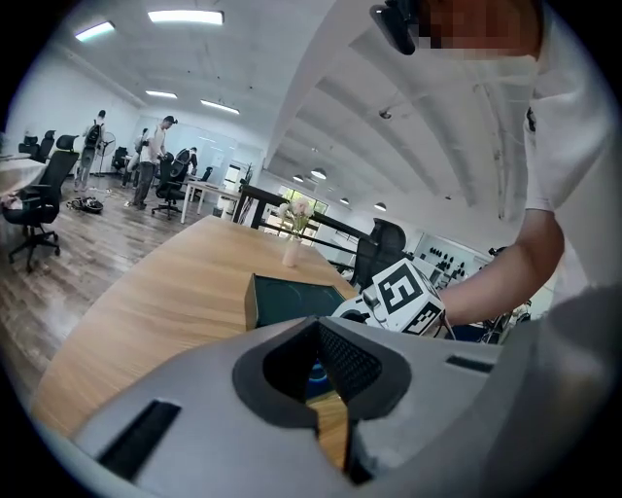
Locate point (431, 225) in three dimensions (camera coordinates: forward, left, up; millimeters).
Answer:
(4841, -4694, 838)

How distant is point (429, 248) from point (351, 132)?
5.64 meters

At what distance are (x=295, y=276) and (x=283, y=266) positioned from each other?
3.17 inches

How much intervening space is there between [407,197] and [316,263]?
22.916 ft

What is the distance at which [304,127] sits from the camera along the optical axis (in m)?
4.11

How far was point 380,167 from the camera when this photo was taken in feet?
15.81

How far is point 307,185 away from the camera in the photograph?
18.359 feet

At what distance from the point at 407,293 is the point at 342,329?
0.367 feet

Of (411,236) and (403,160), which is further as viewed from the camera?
(411,236)

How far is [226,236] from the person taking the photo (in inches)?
25.60

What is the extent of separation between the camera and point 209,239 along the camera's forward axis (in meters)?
0.54

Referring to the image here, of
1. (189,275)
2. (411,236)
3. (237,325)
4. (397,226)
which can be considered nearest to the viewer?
(237,325)

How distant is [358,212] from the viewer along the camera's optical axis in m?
6.07

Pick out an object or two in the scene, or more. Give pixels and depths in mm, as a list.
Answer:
- small vase [291, 254]: 625 mm

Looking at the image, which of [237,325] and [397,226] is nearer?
[237,325]

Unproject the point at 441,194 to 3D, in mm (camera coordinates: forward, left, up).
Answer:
(4468, -5023, 2046)

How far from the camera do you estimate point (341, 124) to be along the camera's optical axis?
11.042 ft

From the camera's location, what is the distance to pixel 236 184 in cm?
479.4
